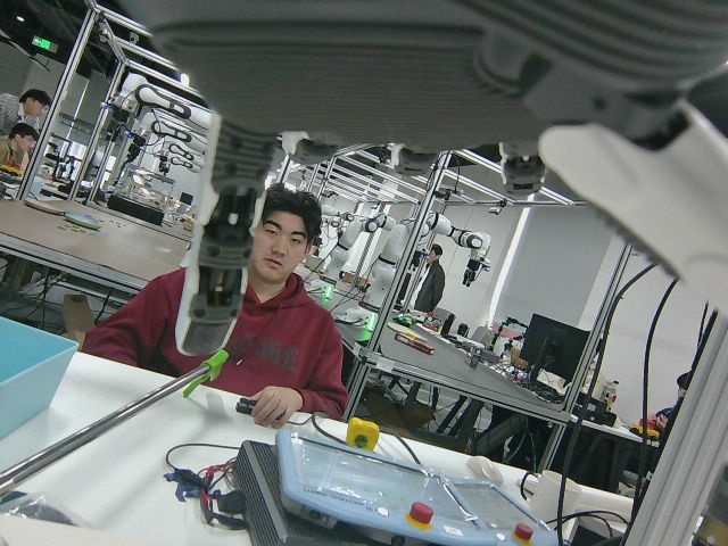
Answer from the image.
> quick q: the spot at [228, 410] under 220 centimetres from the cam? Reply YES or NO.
YES
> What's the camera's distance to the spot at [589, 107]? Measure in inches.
The depth is 3.0 inches.
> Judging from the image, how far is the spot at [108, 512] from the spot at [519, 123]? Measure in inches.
The distance is about 27.6 inches.
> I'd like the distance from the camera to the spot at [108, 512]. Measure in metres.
Roughly 0.622 metres from the viewpoint.
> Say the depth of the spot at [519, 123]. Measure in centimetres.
It's about 9.0 centimetres away.
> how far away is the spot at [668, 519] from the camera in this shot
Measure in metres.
Estimated at 0.646 metres.
